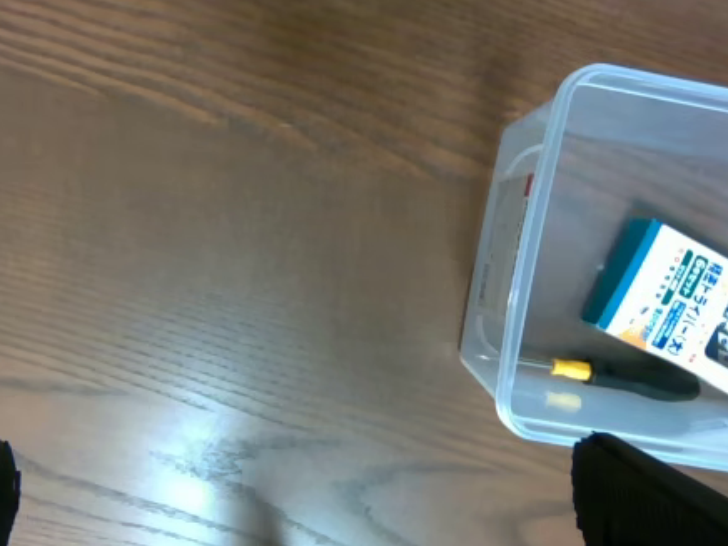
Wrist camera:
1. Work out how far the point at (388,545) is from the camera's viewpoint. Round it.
0.37 meters
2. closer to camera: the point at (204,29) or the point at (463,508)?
the point at (204,29)
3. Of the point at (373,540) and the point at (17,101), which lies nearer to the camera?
the point at (17,101)
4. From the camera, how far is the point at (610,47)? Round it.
0.37 meters
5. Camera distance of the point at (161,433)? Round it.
0.34 meters
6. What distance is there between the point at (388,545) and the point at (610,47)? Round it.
0.36 meters
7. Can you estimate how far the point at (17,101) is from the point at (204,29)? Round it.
0.12 meters
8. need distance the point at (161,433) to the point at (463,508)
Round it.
0.21 meters
